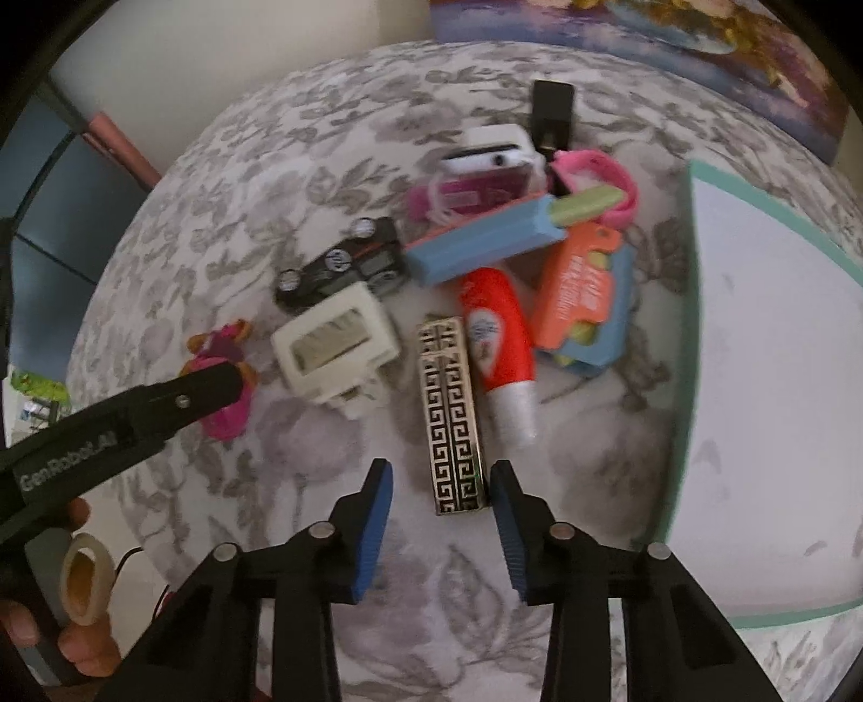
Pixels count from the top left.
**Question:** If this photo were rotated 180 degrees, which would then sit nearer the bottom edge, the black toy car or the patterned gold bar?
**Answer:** the black toy car

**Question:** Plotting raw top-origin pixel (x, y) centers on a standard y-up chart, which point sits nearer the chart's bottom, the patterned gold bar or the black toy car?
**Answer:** the black toy car

